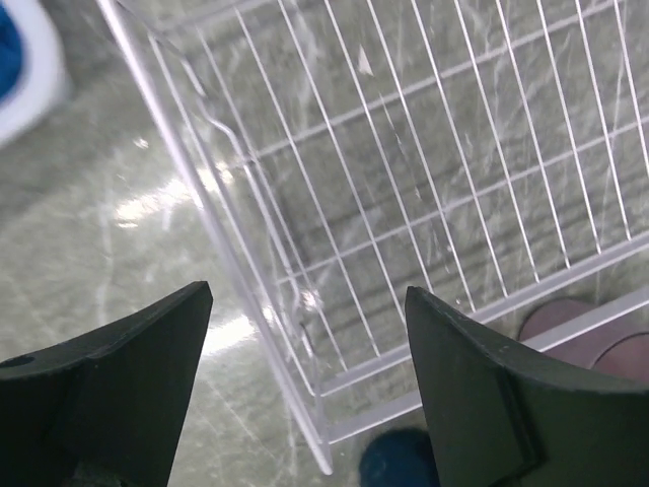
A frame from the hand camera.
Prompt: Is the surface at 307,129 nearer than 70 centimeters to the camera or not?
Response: Yes

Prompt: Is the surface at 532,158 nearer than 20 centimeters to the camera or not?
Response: No

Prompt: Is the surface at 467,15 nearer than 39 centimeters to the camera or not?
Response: Yes

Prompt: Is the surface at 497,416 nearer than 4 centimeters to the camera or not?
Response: No

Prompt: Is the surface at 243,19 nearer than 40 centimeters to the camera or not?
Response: Yes

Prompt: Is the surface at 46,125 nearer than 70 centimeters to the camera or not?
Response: Yes

